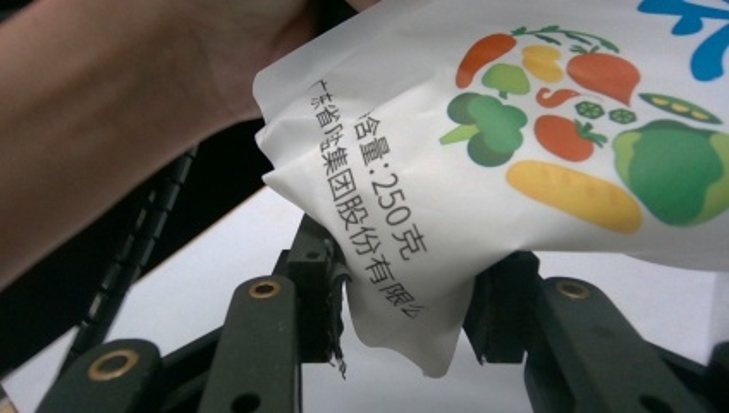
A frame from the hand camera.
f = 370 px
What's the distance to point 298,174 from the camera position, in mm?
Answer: 89 mm.
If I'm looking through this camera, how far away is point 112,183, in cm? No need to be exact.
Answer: 16 cm.
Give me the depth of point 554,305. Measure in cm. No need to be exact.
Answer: 7 cm.
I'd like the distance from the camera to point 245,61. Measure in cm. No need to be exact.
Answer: 15 cm.
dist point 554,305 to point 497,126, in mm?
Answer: 37 mm.
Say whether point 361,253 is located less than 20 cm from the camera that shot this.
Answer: Yes.
